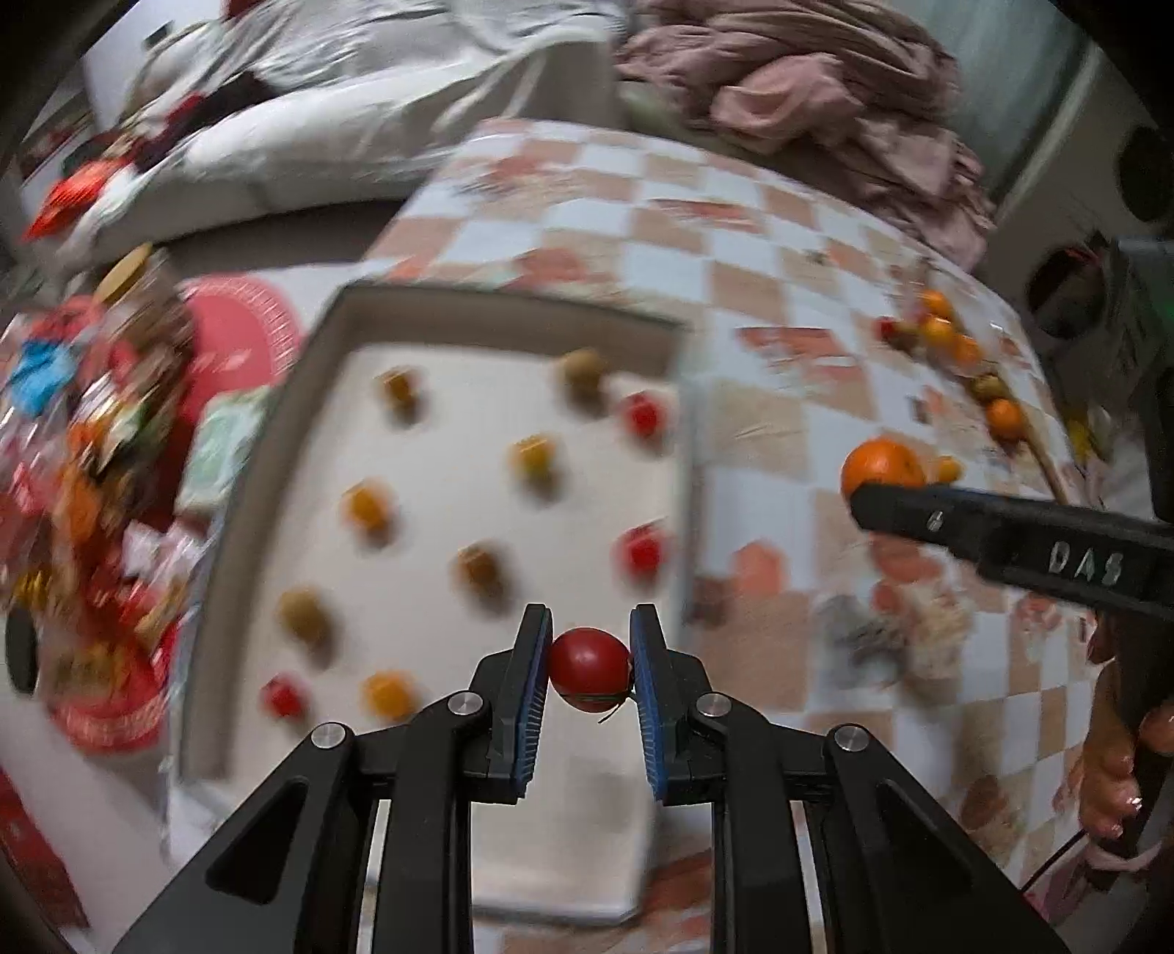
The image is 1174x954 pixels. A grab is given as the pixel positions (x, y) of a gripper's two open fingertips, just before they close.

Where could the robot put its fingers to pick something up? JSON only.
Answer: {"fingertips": [[546, 366], [618, 401]]}

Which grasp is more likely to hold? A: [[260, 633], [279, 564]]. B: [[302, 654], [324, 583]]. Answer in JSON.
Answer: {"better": "B", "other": "misses"}

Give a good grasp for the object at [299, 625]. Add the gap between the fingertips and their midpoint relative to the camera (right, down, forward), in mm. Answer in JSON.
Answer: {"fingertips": [[302, 665], [327, 574]], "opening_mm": 45, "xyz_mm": [-127, 54, 174]}

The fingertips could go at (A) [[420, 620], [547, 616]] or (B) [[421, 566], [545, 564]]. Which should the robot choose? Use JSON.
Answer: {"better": "B", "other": "misses"}

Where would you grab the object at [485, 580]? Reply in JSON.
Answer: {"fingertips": [[442, 592], [524, 556]]}

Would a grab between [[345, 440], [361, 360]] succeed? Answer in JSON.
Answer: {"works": false, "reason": "misses"}

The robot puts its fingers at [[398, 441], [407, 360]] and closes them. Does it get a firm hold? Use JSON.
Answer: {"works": true}

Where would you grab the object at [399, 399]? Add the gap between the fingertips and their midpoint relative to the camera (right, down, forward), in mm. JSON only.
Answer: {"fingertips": [[370, 412], [437, 383]], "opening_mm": 40, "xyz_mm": [-101, -56, 225]}

